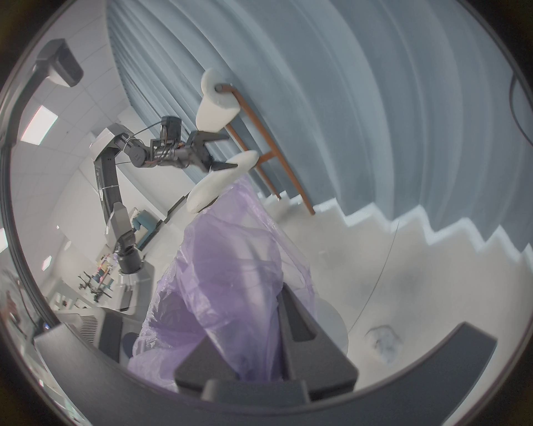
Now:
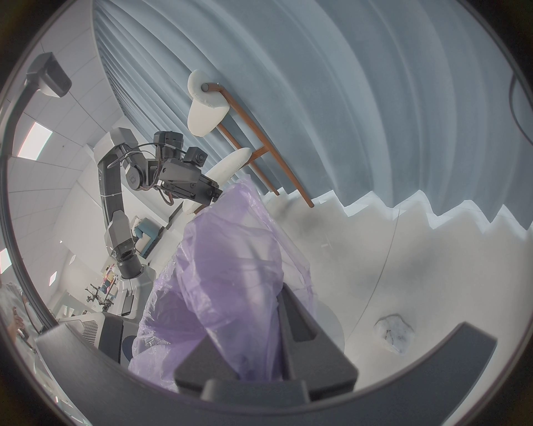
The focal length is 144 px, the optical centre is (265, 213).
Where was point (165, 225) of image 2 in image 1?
[163, 218]
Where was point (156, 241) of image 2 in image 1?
[153, 234]
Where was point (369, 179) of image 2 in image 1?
[371, 191]
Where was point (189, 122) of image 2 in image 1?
[198, 120]
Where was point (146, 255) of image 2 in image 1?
[142, 247]
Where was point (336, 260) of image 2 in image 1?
[333, 268]
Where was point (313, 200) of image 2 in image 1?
[315, 207]
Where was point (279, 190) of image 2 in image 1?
[281, 194]
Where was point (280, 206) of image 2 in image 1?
[281, 210]
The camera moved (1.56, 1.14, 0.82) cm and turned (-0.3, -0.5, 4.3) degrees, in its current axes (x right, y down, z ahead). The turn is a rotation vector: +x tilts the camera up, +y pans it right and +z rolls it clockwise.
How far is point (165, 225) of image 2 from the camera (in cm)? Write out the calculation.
Match in image 1: (163, 218)
Lens distortion: too large to triangulate
Depth: about 298.7 cm
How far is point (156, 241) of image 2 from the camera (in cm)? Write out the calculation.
Match in image 1: (153, 234)
Lens distortion: too large to triangulate
Depth: about 282.3 cm
